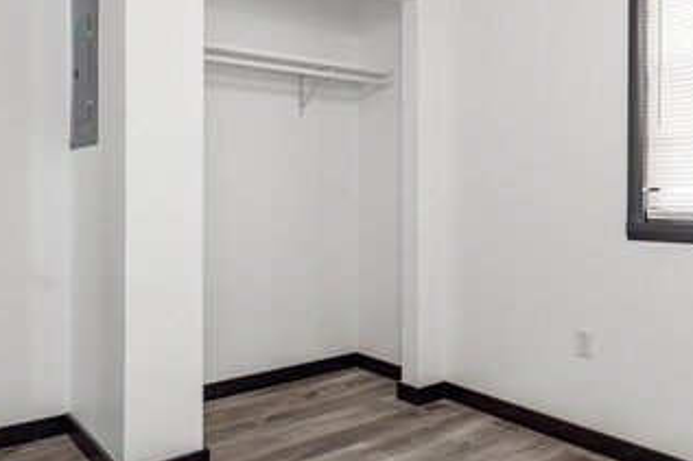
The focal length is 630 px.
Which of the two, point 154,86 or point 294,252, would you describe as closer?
point 154,86

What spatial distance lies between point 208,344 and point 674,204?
239 cm

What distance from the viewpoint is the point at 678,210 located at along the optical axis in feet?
8.21

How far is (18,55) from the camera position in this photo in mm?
2782

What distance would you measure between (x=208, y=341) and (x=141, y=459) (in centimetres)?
107

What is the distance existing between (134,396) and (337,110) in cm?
221

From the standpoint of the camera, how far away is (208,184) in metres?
3.46

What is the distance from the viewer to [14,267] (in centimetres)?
284

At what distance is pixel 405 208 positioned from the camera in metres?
3.44

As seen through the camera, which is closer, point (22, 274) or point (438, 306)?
point (22, 274)

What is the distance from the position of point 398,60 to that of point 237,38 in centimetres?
95

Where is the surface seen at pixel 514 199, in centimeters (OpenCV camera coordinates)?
(82, -16, 308)

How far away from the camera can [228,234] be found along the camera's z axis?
3558 mm

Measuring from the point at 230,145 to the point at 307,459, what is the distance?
1.74 meters

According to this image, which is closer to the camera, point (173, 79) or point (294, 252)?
point (173, 79)

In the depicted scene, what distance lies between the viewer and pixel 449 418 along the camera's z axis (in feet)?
10.5

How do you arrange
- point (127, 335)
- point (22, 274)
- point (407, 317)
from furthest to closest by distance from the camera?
1. point (407, 317)
2. point (22, 274)
3. point (127, 335)

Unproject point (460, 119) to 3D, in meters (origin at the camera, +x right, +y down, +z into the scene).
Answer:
(0.61, -0.60, 3.35)

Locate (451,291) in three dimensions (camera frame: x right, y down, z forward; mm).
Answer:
(572, 328, 3456)

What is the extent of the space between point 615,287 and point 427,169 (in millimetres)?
1143

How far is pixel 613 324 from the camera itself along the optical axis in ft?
8.87

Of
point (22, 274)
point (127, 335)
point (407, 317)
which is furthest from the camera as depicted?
point (407, 317)

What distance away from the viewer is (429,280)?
3.42 metres
